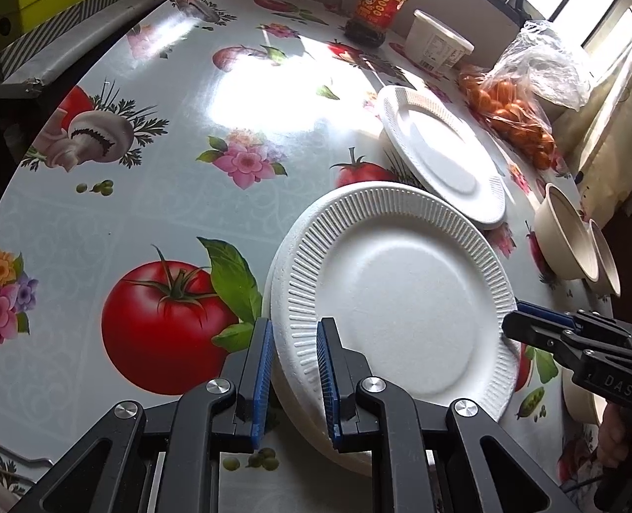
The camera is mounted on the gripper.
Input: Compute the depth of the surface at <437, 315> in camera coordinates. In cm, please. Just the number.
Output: 17.6
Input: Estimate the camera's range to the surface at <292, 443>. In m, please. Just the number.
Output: 0.126
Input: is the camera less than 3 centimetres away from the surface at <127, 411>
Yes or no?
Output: No.
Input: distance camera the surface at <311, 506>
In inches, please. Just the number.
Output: 4.4
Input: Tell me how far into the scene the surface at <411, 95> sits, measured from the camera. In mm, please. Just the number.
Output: 291
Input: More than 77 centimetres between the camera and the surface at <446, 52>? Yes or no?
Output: No.
